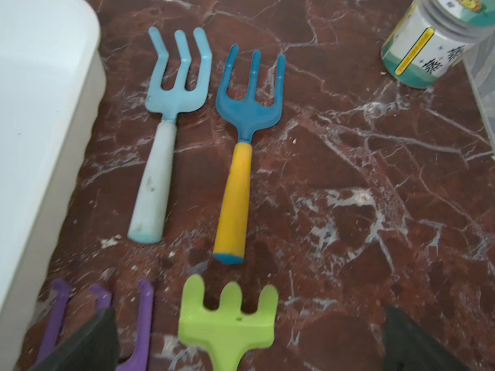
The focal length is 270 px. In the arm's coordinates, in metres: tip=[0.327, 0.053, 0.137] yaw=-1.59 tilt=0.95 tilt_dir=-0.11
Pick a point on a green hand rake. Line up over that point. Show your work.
Green hand rake: pixel (227, 323)
Going straight down, the gripper lands at: (227, 316)
Offset right in the picture ≈ 0.000 m
Offset up in the picture ≈ -0.004 m
Picture right, in the arm's axes = (cos(yaw), sin(yaw)) = (cos(-1.59), sin(-1.59)) = (-0.019, -1.000)
Picture up, in the arm's axes = (-sin(yaw), cos(yaw)) = (1.000, -0.019)
Move = offset right × picture right + offset up × picture up = 0.000 × (-0.019, -1.000) + (-0.004) × (1.000, -0.019) = (-0.004, 0.000) m
Goal = tip + move = (0.327, 0.053) + (-0.004, 0.000) = (0.323, 0.053) m
Length of the move = √((-0.004)² + 0.000²) = 0.004 m
Lined up before the move (within 0.02 m)? 0.004 < 0.02, so yes
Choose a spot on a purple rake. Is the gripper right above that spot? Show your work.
Purple rake: pixel (145, 327)
Going straight down, the gripper lands at: (227, 316)
Offset right in the picture ≈ -0.060 m
Offset up in the picture ≈ -0.007 m
Picture right, in the arm's axes = (cos(yaw), sin(yaw)) = (cos(-1.59), sin(-1.59)) = (-0.019, -1.000)
Picture up, in the arm's axes = (-sin(yaw), cos(yaw)) = (1.000, -0.019)
Move = offset right × picture right + offset up × picture up = -0.060 × (-0.019, -1.000) + (-0.007) × (1.000, -0.019) = (-0.006, 0.060) m
Goal = tip + move = (0.327, 0.053) + (-0.006, 0.060) = (0.321, 0.113) m
Length of the move = √((-0.006)² + 0.060²) = 0.060 m
Lined up (within 0.02 m)? 0.060 ≥ 0.02, so no
